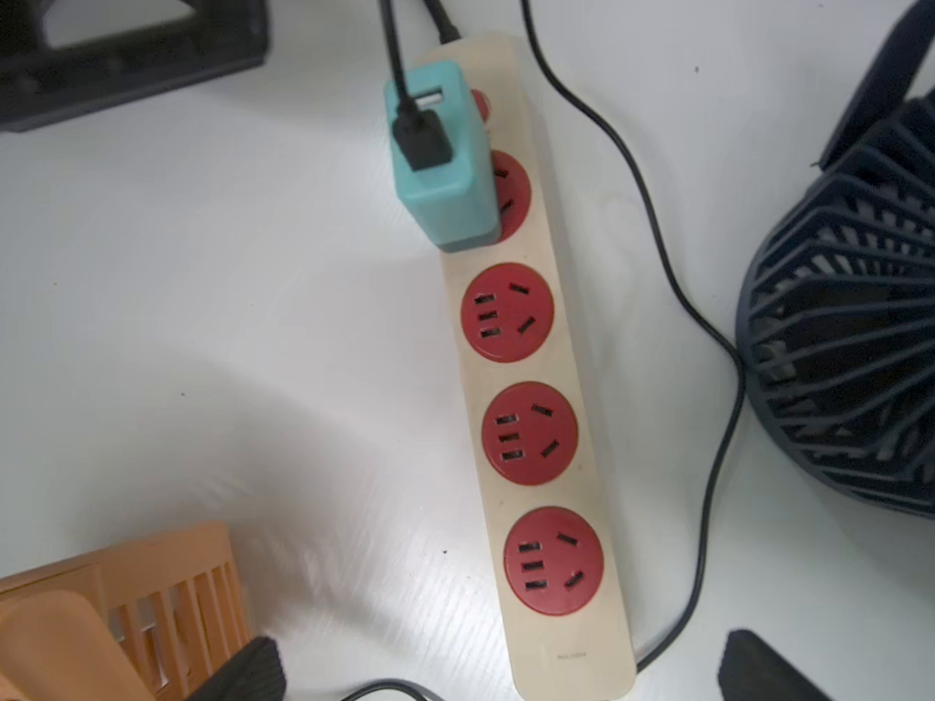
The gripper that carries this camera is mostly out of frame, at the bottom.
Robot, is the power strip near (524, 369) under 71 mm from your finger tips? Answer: no
